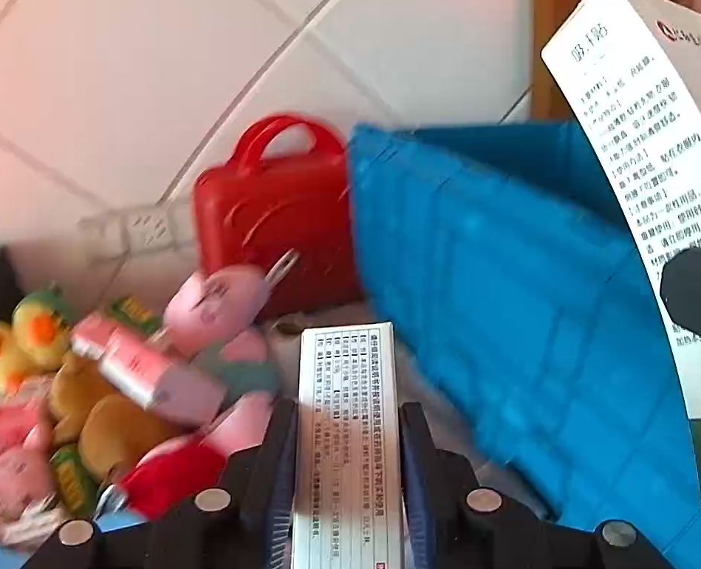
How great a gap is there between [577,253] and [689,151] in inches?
6.89

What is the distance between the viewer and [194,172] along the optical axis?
69.5 centimetres

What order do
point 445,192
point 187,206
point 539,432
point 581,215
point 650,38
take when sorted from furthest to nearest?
point 187,206 → point 445,192 → point 539,432 → point 581,215 → point 650,38

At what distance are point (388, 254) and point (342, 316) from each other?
22.8cm

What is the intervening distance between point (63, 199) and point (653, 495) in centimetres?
81.2

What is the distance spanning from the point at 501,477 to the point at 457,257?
0.640ft

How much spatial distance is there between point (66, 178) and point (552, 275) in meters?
0.697

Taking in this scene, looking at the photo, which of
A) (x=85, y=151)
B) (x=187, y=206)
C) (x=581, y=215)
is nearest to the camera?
(x=581, y=215)

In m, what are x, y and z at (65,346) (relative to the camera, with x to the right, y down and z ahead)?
(-0.416, 0.088, 0.565)

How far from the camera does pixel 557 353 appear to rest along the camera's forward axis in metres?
0.262

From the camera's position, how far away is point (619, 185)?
9.4 centimetres

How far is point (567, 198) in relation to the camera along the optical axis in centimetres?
66.6

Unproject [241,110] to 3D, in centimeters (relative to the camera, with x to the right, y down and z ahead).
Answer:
(-17.3, -28.0, 67.6)

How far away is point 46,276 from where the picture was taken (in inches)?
26.11

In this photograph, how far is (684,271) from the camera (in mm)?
79

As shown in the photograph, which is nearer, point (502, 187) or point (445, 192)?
point (502, 187)

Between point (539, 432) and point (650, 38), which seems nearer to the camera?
point (650, 38)

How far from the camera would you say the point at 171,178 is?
68.4 cm

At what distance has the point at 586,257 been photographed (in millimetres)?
232

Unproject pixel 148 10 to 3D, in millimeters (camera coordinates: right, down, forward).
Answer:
(-301, -417, 545)

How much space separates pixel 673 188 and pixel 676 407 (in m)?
0.157

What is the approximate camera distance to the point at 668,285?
83 millimetres

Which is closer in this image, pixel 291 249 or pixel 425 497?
pixel 425 497
